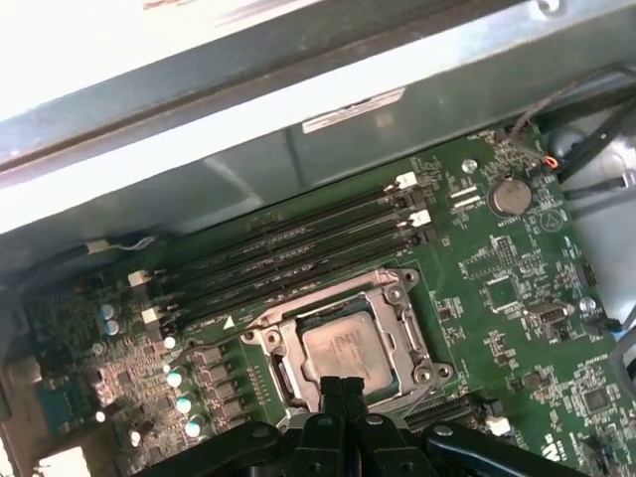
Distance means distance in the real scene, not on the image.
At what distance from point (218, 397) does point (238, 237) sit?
0.088 metres

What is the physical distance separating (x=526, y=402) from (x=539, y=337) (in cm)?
3.7

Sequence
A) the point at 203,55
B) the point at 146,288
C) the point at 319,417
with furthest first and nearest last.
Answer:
the point at 146,288 > the point at 319,417 > the point at 203,55

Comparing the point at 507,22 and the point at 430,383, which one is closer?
the point at 507,22

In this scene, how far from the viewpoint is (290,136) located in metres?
0.114

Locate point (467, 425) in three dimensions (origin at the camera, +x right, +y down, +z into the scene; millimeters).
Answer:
(82, 99, 211)

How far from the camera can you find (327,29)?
6.8 cm

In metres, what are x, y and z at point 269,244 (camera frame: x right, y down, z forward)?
(-0.025, 0.001, 0.217)

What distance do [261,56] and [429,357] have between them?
0.627 ft

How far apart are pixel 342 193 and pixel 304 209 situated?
0.074 feet

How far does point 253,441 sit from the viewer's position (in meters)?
0.106

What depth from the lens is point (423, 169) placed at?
0.218m

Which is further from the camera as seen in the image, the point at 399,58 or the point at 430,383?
the point at 430,383

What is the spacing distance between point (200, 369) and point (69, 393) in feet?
0.240

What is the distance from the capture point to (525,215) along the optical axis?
0.217 meters

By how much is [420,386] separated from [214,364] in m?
0.113

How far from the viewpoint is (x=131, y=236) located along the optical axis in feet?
0.611

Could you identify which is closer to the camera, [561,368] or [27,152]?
[27,152]

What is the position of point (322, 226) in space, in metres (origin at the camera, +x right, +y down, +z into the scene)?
(0.004, -0.009, 0.217)

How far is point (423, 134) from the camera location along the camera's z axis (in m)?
0.186

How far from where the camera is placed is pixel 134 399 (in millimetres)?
218

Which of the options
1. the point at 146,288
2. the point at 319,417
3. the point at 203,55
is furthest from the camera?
the point at 146,288

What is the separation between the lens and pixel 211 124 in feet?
0.226
